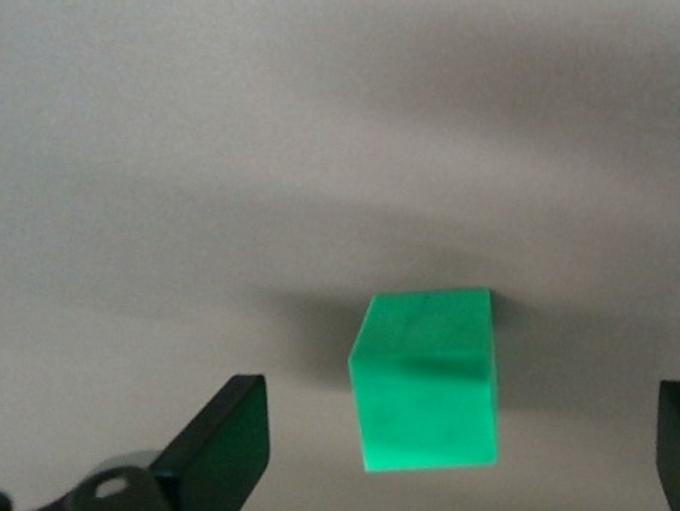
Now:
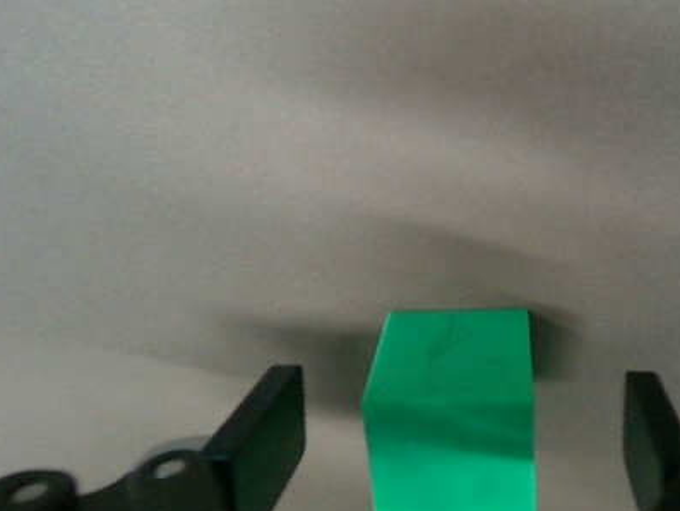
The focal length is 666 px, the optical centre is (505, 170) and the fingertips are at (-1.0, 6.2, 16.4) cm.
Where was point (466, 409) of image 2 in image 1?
[435, 366]
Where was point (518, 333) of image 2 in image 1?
[481, 307]
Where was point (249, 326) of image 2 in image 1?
[253, 297]
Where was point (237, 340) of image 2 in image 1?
[242, 308]
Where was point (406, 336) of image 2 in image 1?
[388, 311]
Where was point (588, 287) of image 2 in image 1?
[552, 269]
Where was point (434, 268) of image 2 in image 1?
[418, 250]
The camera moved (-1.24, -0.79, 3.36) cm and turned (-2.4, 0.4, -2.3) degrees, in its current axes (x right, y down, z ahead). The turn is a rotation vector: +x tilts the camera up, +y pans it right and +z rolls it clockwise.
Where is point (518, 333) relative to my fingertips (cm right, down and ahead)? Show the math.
Same point in image 1: (481, 307)
Lens distortion: small
With the camera's turn undone = (481, 307) rotated by (2.4, -0.4, 2.3) degrees = (472, 277)
Shift in y = 277 - 333 = -56 px
Pixels from centre = 277 - 170 = 107 px
Depth = (focal length × move down - pixels from centre × move ahead) / shift = (666 × (-0.79) - 107 × 3.36) / (-56) = (-526.14 - 359.52) / (-56) = -885.66 / (-56) = 15.8 cm
Right of the camera = (x - centre x) × depth / focal length = (518 - 505) × 15.8 / 666 = 0.3 cm
Down from the camera = (y - centre y) × depth / focal length = (333 - 170) × 15.8 / 666 = 3.9 cm
Offset = (right, down, depth) - fingertips = (0.3, 3.9, 15.8) - (-1.0, 6.2, 16.4) = (1.3, -2.3, -0.6) cm
If I closed now, would that point be between the fingertips? no
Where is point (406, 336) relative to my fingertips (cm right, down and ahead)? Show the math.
Same point in image 1: (388, 311)
Lens distortion: small
With the camera's turn undone = (388, 311) rotated by (2.4, -0.4, 2.3) degrees = (379, 277)
Shift in y = 277 - 336 = -59 px
Pixels from centre = 277 - 170 = 107 px
Depth = (focal length × move down - pixels from centre × move ahead) / shift = (666 × (-0.79) - 107 × 3.36) / (-59) = (-526.14 - 359.52) / (-59) = -885.66 / (-59) = 15.0 cm
Right of the camera = (x - centre x) × depth / focal length = (406 - 505) × 15.0 / 666 = -2.2 cm
Down from the camera = (y - centre y) × depth / focal length = (336 - 170) × 15.0 / 666 = 3.7 cm
Offset = (right, down, depth) - fingertips = (-2.2, 3.7, 15.0) - (-1.0, 6.2, 16.4) = (-1.2, -2.5, -1.4) cm
If I closed now, would that point be between the fingertips? no
